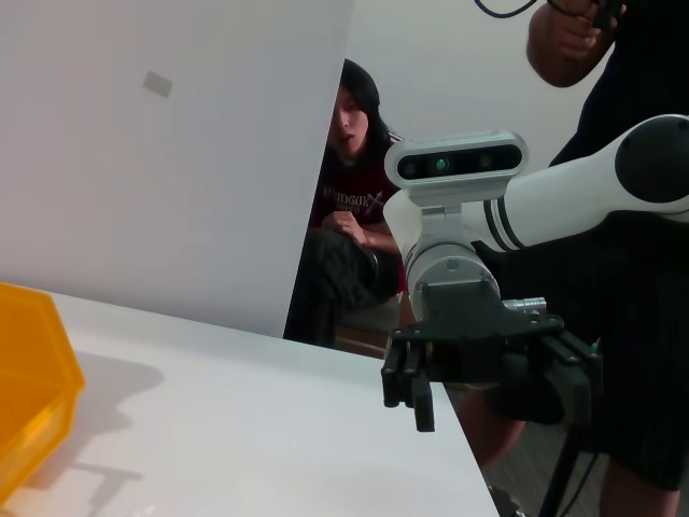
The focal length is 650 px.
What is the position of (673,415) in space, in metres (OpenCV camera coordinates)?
(0.553, 0.253, 1.090)

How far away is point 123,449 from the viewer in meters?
0.52

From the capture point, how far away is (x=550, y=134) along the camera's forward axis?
2860mm

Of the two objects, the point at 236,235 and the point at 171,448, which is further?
the point at 236,235

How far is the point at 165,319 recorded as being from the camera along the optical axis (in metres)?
0.77

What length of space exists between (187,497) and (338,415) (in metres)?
0.20

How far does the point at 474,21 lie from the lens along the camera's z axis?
2681 millimetres

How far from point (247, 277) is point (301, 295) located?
0.97m

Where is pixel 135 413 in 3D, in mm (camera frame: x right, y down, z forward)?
(-174, 130, 568)

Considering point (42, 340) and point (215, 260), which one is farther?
point (215, 260)

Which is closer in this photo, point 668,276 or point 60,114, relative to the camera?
point 60,114

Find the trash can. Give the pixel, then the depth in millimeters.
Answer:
(27, 388), 464 millimeters

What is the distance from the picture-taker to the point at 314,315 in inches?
70.38

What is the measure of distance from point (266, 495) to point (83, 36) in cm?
53.3

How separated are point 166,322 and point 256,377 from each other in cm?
14.7

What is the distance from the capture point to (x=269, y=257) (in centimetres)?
81.1

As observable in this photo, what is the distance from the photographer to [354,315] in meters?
2.11

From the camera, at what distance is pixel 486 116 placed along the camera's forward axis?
9.212 feet
